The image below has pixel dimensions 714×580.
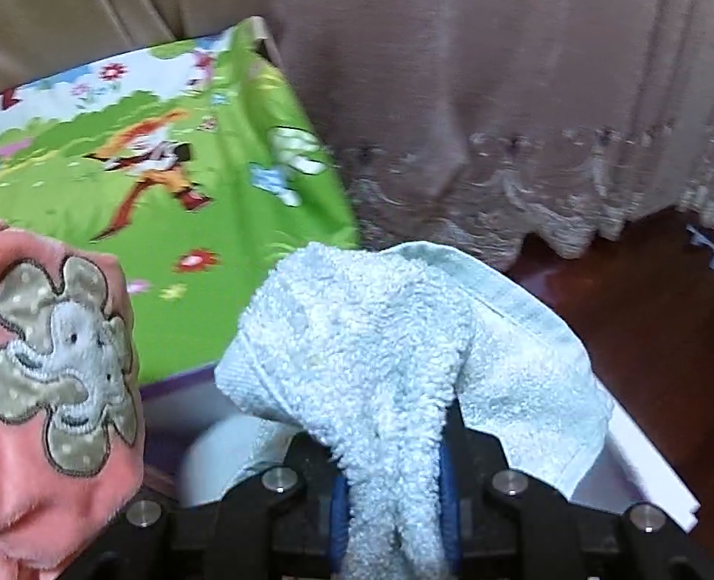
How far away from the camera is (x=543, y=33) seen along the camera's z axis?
2.070 feet

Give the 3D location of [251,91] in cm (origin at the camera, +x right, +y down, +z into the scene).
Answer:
(-11.0, -20.1, 42.5)

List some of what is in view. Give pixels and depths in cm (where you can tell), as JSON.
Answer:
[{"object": "pink cloth", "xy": [23, 407], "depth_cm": 10.6}, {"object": "pale blue terry towel", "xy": [392, 348], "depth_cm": 9.9}, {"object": "purple-rimmed bin", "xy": [650, 466]}]

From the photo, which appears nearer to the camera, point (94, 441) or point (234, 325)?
point (94, 441)

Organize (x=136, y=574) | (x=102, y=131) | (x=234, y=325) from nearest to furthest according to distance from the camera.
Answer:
(x=136, y=574) → (x=234, y=325) → (x=102, y=131)

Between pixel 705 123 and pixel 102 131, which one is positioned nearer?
pixel 102 131

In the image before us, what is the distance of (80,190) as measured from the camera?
0.417m

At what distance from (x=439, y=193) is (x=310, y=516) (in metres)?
0.875

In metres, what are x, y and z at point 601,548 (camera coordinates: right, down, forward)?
(0.040, 0.045, 0.060)

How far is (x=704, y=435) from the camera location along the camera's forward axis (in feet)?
2.607

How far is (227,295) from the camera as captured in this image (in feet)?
1.005

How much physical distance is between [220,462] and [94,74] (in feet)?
2.193

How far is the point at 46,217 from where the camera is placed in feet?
1.270

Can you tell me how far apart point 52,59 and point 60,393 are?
0.724m

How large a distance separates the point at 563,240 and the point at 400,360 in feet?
3.569

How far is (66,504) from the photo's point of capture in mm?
106

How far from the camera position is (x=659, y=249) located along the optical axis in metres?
1.250

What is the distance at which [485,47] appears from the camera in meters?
0.665
